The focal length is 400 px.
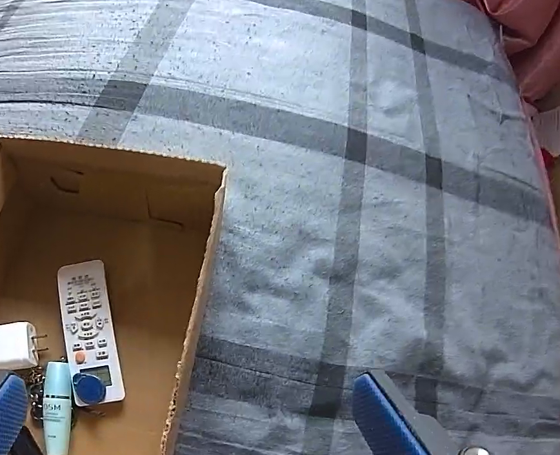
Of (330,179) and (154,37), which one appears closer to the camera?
(330,179)

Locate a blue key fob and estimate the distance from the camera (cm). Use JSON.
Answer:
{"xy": [88, 388], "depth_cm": 29.0}

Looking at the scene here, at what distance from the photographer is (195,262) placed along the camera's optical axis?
1.257 ft

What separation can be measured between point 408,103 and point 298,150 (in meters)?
0.217

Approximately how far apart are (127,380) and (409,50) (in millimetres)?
658

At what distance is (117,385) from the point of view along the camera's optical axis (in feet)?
0.989

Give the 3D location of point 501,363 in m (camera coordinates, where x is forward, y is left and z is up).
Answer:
(0.401, -0.272, -0.149)

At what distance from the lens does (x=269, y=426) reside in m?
0.329

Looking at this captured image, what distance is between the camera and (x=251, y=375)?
1.137ft

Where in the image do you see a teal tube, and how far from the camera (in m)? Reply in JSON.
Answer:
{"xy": [59, 418], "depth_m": 0.264}

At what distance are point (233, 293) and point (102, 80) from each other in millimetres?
332

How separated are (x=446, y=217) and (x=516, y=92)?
0.392 metres

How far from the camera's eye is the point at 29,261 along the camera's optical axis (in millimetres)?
343

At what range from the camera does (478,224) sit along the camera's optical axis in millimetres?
486

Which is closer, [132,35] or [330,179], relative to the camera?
[330,179]

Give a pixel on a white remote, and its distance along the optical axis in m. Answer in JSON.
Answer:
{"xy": [88, 321], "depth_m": 0.313}

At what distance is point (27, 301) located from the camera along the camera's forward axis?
325 mm

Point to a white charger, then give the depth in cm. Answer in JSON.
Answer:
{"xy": [7, 345], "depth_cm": 28.1}

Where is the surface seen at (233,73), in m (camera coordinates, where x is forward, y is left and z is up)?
(0.514, 0.055, 0.210)

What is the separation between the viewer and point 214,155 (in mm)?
446

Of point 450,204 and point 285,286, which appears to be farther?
point 450,204

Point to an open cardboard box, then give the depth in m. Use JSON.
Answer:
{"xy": [204, 276], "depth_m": 0.265}
